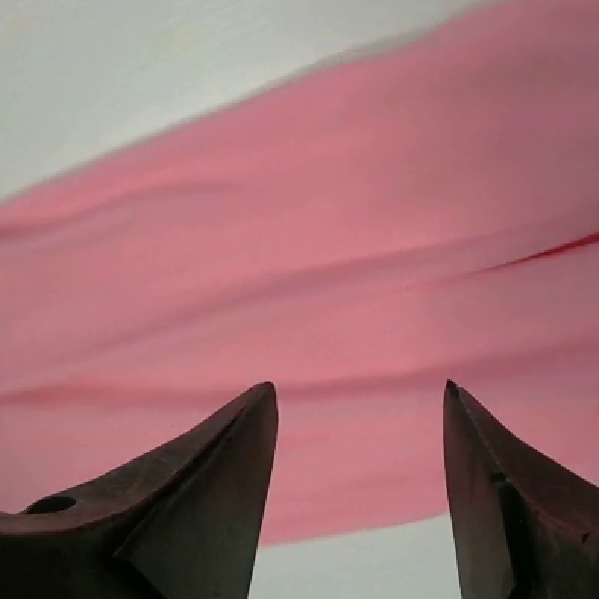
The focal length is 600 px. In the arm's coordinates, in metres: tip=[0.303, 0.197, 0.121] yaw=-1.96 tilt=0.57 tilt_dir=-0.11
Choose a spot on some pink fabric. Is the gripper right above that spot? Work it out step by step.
Pink fabric: at (375, 231)
Spot straight below the gripper: (412, 291)
Offset right in the picture ≈ -0.015 m
Offset up in the picture ≈ 0.024 m
Picture right, in the arm's axes = (cos(yaw), sin(yaw)) = (cos(-1.96), sin(-1.96)) = (-0.379, -0.925)
Picture up, in the arm's axes = (-sin(yaw), cos(yaw)) = (0.925, -0.379)
Move = offset right × picture right + offset up × picture up = -0.015 × (-0.379, -0.925) + 0.024 × (0.925, -0.379) = (0.028, 0.005) m
Target = tip + move = (0.303, 0.197) + (0.028, 0.005) = (0.331, 0.202) m
Distance to move = √(0.028² + 0.005²) = 0.028 m
Lined up (within 0.02 m)? 0.028 ≥ 0.02, so no
